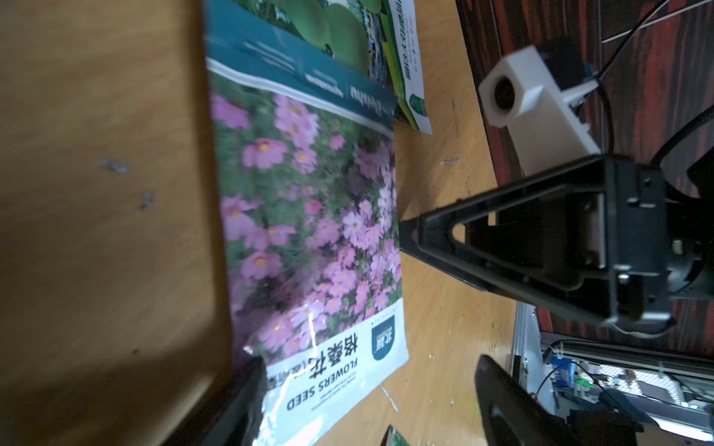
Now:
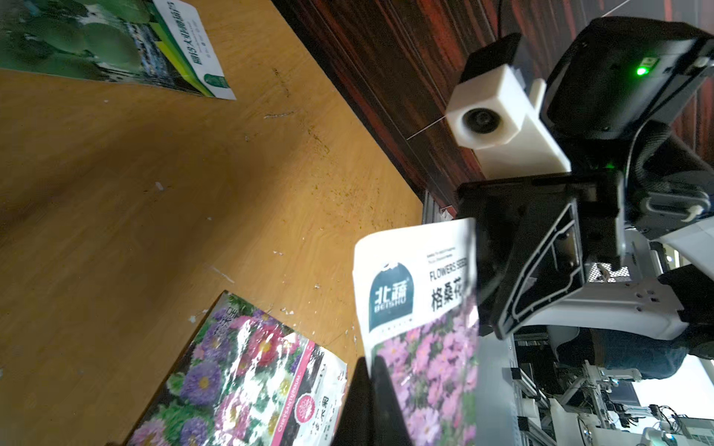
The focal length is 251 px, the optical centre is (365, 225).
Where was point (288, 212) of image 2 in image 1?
[444, 296]
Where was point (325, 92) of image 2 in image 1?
[478, 134]
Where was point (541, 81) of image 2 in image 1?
moved
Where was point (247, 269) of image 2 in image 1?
[408, 387]
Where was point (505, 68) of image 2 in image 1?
moved
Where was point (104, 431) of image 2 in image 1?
out of view
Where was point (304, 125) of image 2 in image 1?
[463, 175]
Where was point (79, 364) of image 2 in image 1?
out of view
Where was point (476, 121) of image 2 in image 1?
moved
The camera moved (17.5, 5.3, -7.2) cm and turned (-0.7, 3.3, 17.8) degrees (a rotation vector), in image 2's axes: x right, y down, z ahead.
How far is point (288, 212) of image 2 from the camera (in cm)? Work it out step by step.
Match in image 1: (444, 296)
Lens distortion: small
Without the rotation = (444, 296) rotated by (0.7, -3.3, -17.8) degrees = (445, 267)
Parallax in x = 445 - 288 = 157 px
Pixels from centre = 445 - 365 = 80 px
Depth = (focal length * move right - pixels from centre * move ahead) / parallax = (251 * 17.5 - 80 * (-7.2)) / 157 = (4392.5 - (-576)) / 157 = 4968.5 / 157 = 31.6 cm
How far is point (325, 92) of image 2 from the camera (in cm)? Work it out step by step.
Match in image 1: (478, 134)
Lens distortion: small, but non-square pixels can throw off triangulation
Depth by eye: about 46.2 cm
